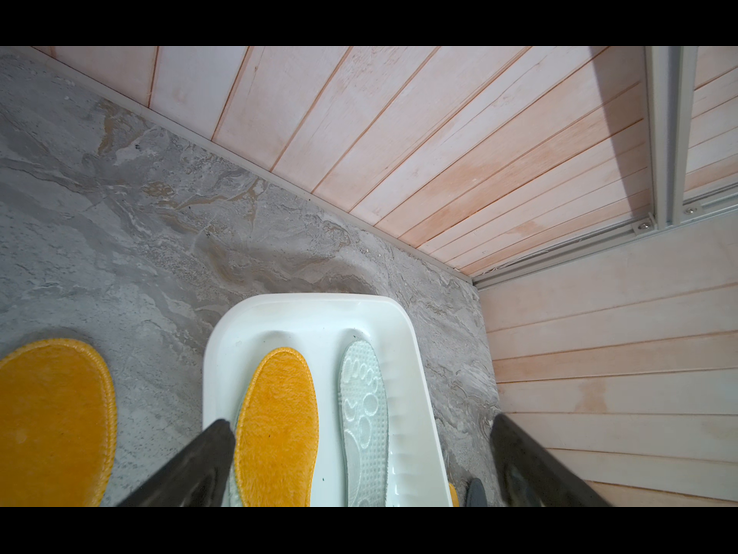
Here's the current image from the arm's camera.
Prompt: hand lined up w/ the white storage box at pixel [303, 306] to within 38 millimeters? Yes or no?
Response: no

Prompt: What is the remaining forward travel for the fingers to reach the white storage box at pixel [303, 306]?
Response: about 152 millimeters

